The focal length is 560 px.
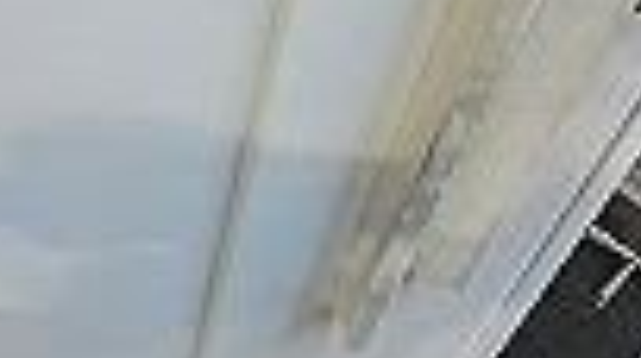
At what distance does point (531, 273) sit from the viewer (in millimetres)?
583

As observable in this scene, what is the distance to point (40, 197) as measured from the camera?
144mm

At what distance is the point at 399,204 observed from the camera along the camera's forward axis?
231 millimetres

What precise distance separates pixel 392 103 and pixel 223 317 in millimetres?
110

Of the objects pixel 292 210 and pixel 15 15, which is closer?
pixel 15 15

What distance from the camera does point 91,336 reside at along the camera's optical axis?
184mm

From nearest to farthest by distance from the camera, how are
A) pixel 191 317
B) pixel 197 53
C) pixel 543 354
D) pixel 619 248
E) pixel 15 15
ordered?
pixel 15 15 → pixel 197 53 → pixel 191 317 → pixel 543 354 → pixel 619 248

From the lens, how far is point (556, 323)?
1.738m

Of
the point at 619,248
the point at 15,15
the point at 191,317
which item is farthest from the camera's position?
the point at 619,248

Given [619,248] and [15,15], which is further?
[619,248]

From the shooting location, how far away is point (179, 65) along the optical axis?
0.149 meters

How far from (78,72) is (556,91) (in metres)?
0.193

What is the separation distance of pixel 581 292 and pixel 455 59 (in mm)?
1983

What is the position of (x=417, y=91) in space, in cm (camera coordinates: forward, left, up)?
(21.6, -3.7, 3.3)

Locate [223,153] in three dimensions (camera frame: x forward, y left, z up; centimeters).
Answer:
(17.7, 2.9, 0.7)

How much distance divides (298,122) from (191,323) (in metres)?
0.091

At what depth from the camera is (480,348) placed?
2.148ft

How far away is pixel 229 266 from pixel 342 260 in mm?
62

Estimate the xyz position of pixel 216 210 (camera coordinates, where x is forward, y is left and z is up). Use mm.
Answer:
(191, 34, -11)

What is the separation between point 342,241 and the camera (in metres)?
0.254

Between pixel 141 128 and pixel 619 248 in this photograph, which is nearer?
pixel 141 128

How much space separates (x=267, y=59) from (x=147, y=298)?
0.090 meters

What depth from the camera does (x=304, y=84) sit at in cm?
18.1
